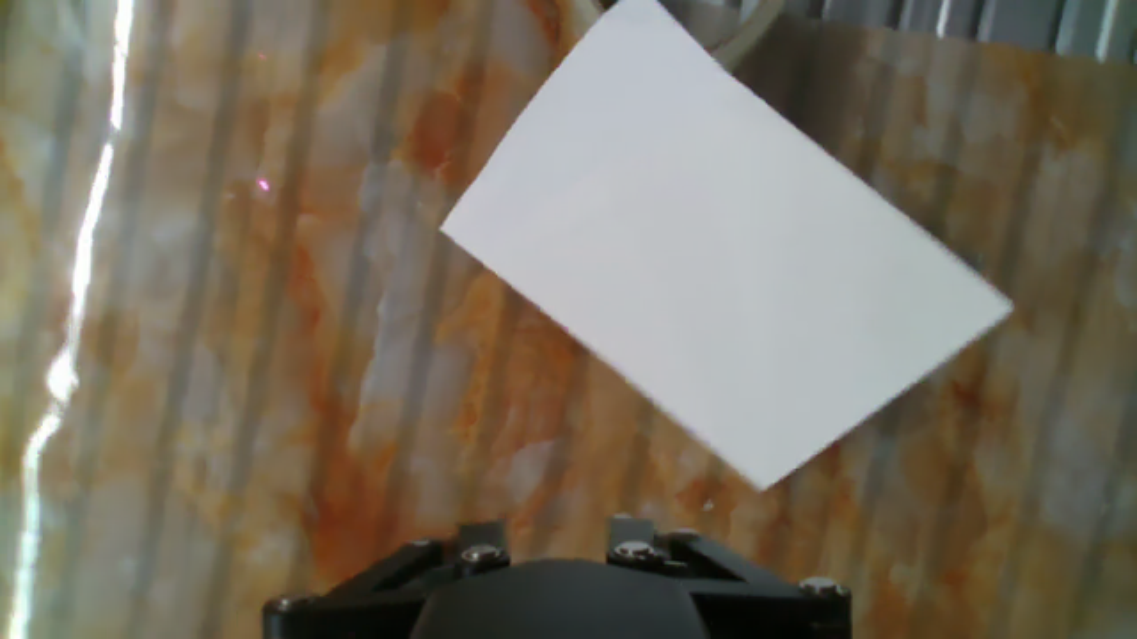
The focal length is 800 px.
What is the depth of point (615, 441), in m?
0.41
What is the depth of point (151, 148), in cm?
40.3
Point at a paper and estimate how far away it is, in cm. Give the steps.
Position in the image: (661, 213)
Edges: (532, 102), (887, 402)
Apparent span = sqrt((887 - 532)^2 + (402 - 102)^2) = 465 px
Actual span ≈ 20.5 cm
Depth = focal length * actual span / apparent span = 800 * 20.5 / 465 = 35.3 cm
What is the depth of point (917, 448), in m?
0.41
